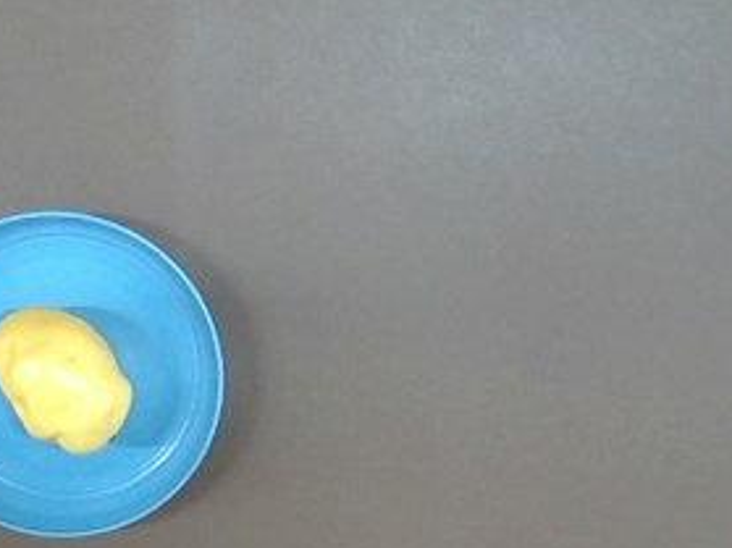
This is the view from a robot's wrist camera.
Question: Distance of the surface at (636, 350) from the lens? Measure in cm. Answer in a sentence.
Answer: The surface at (636, 350) sits about 63.1 centimeters away.

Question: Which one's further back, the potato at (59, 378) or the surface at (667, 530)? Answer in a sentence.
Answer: My answer is the surface at (667, 530).

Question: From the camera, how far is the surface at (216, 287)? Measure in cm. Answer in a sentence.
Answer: The surface at (216, 287) sits about 61.1 centimeters away.

